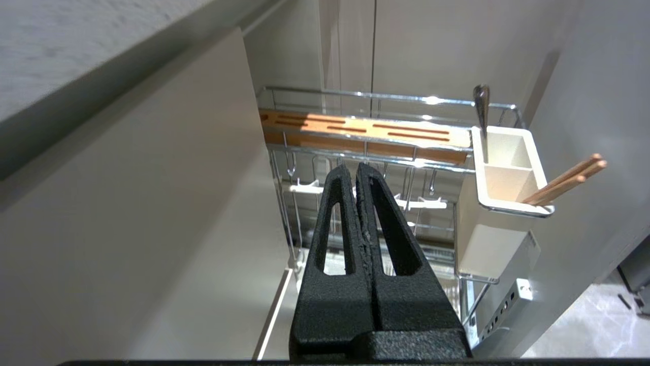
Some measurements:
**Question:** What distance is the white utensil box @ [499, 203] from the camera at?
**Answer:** 15.5 inches

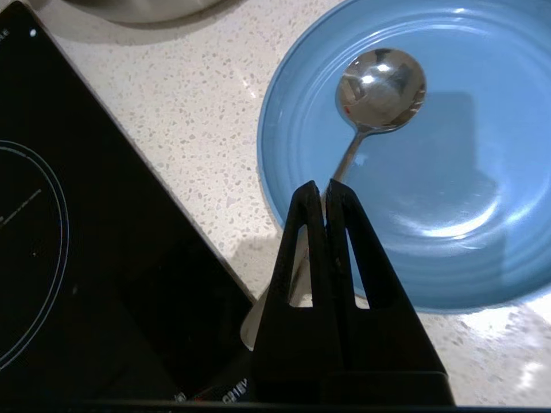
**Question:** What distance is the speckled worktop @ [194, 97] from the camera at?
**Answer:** 11.0 inches

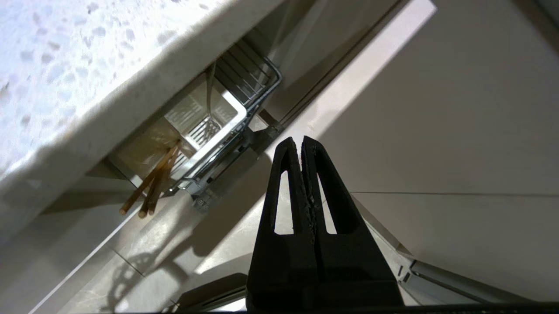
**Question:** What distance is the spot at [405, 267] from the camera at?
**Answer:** 41.0 inches

